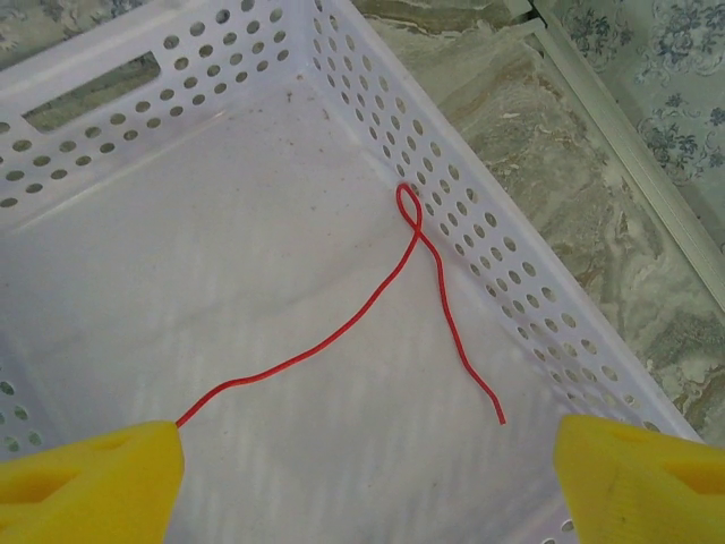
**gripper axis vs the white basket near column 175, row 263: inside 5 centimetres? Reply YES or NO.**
NO.

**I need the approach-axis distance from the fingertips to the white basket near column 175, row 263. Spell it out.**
Seventeen centimetres.

